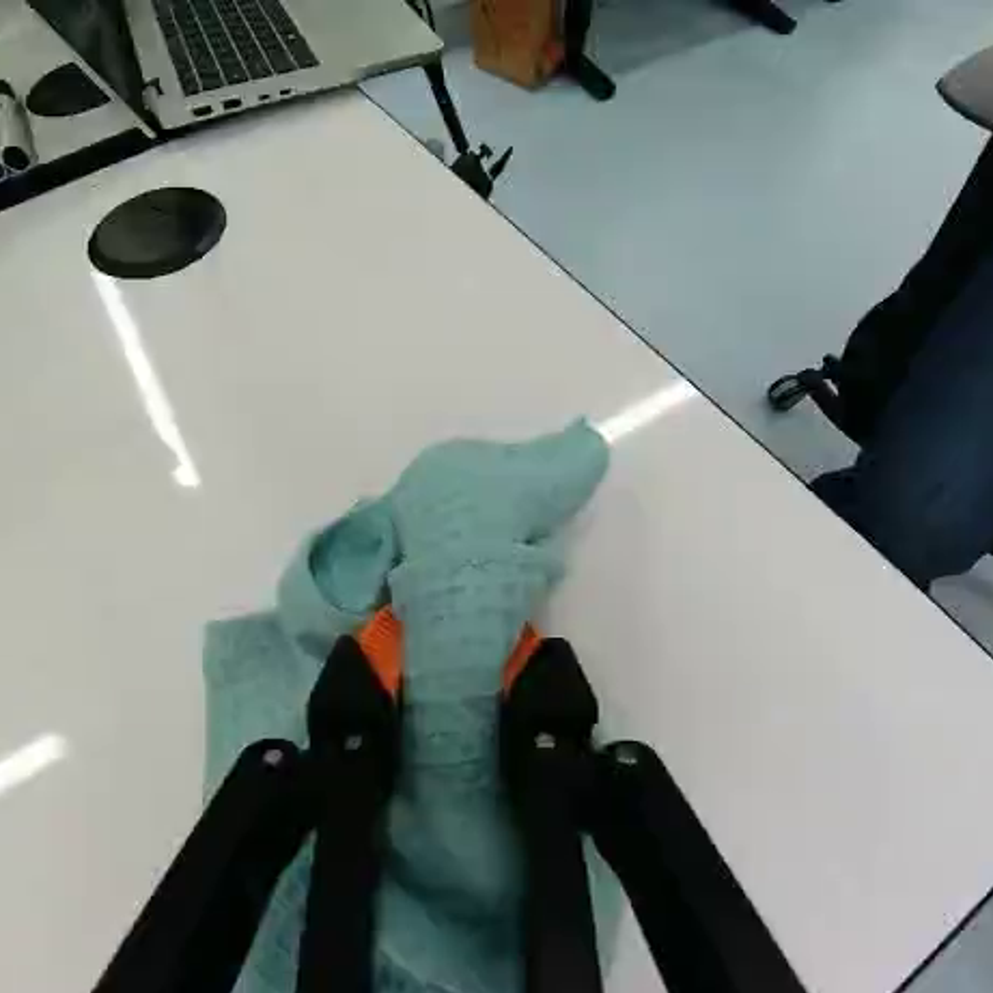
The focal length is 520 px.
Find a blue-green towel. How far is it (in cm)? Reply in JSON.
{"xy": [481, 528], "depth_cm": 15.5}
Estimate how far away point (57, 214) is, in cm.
34.7
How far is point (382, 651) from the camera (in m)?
0.143
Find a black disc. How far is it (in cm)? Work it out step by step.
Pixel: (158, 229)
Edges: (92, 266), (217, 203)
Span in pixels = √((217 - 92)² + (266 - 203)²) = 140 px
True span ≈ 8.9 cm
Distance from the camera = focal length · true span / span in pixels = 520 · 8.9 / 140 = 33.1 cm
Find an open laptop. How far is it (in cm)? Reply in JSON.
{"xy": [229, 52], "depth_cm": 39.3}
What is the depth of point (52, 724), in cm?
20.3
